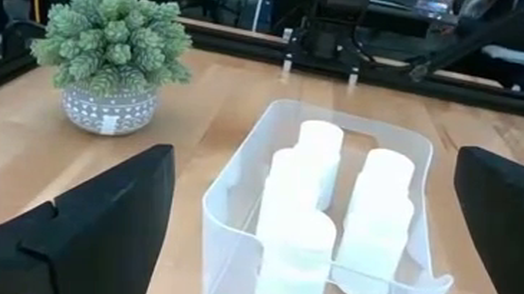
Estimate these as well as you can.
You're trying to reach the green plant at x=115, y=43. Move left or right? left
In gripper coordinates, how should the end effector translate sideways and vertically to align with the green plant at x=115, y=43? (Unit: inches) left: 5.4 in, down: 2.0 in
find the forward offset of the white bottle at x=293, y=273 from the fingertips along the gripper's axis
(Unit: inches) 4.1 in
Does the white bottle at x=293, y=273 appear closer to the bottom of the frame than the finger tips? yes
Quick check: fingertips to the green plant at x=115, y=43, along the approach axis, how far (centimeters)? 30.4 cm
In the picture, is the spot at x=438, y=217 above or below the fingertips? below
